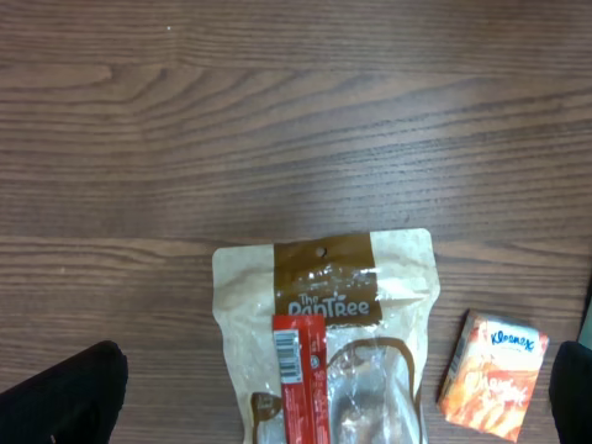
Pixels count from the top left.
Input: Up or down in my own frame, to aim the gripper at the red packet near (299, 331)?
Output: down
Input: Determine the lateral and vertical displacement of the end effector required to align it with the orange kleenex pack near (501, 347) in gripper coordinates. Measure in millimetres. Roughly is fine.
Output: right: 113 mm and down: 117 mm
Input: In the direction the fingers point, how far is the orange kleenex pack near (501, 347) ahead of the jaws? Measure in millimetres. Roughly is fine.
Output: 130 mm
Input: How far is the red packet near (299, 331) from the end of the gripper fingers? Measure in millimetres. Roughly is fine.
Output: 163 mm
